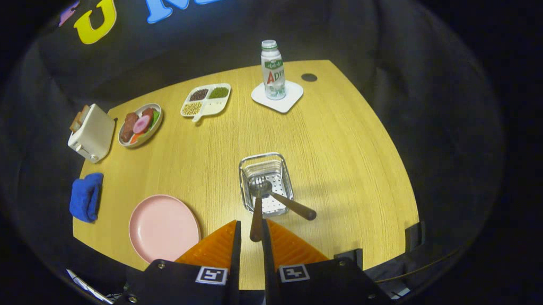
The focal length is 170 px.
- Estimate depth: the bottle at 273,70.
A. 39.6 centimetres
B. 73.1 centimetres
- A
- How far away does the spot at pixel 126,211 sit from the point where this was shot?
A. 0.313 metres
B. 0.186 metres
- A
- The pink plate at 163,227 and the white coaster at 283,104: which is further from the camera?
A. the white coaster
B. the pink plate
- A
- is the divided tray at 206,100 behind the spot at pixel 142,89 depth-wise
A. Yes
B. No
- B
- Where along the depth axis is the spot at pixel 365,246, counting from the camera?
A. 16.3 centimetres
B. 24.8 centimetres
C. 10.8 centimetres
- B
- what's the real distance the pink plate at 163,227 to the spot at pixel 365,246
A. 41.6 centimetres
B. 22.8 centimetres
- A
